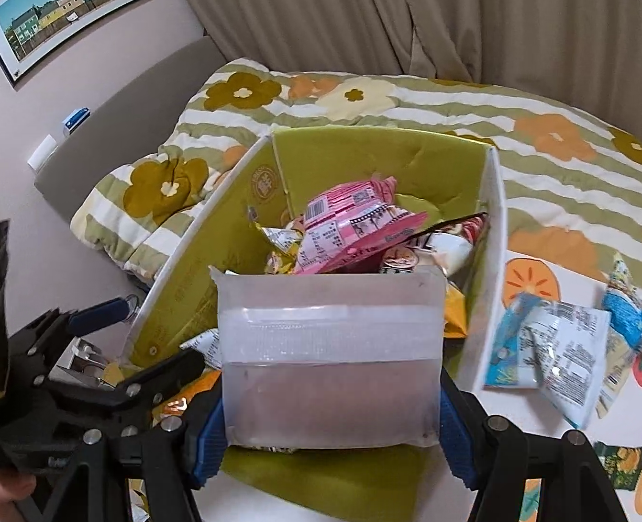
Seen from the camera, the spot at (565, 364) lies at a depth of 15.2 cm.
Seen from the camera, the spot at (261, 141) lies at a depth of 31.1 cm.
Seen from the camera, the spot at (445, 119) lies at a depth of 77.8 cm.
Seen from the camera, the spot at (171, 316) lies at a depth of 24.1 cm.
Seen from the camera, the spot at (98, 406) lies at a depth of 8.4 cm.
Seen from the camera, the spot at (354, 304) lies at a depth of 9.2 cm.
